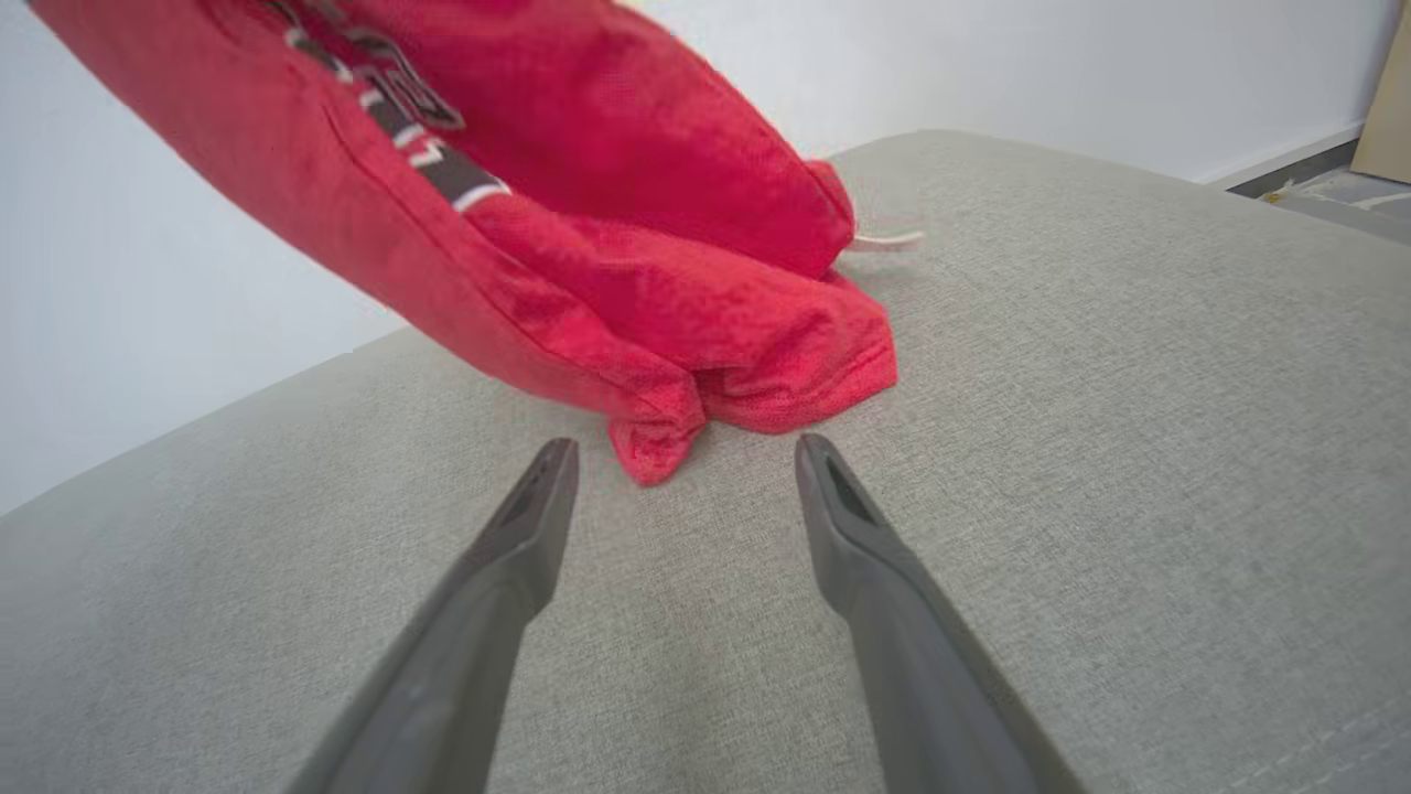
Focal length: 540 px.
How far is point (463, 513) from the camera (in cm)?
22.8
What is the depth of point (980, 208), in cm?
30.7
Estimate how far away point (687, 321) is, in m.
0.190
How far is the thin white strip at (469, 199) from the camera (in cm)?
16.7
